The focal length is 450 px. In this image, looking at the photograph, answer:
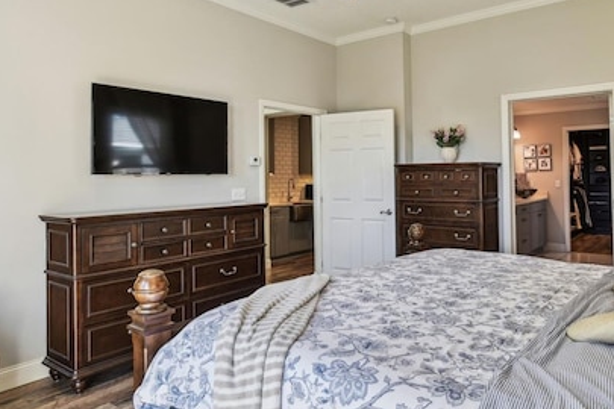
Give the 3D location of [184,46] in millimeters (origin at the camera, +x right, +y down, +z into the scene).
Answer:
(-1047, -1380, 4005)

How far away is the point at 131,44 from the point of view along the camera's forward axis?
12.0ft

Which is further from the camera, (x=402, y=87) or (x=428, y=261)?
(x=402, y=87)

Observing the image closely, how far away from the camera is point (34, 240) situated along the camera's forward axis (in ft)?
10.6

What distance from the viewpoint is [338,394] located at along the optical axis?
1185 mm

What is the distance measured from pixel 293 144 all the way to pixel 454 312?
22.2 feet

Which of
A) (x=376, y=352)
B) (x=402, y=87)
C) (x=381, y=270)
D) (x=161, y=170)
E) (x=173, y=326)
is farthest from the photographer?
(x=402, y=87)

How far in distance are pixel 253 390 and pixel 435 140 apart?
160 inches

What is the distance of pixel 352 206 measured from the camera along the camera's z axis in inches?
202

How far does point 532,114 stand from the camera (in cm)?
779

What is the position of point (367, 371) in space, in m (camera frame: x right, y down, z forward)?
(0.16, 0.43, 1.19)

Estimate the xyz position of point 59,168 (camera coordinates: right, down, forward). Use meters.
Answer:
(-1.69, -0.25, 3.31)

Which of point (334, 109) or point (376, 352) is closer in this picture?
point (376, 352)

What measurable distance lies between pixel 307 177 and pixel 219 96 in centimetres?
408

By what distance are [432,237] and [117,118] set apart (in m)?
3.00

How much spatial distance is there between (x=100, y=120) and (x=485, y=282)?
2.85 m

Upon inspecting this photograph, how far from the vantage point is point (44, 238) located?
3.26 metres

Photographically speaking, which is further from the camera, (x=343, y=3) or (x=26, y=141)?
(x=343, y=3)

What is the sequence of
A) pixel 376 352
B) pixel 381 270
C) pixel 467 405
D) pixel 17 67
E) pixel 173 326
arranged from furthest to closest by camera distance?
1. pixel 17 67
2. pixel 381 270
3. pixel 173 326
4. pixel 376 352
5. pixel 467 405

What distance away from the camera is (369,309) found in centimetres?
174

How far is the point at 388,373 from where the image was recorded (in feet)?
3.82

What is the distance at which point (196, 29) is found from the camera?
161 inches

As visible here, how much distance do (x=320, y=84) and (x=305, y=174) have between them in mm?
3052
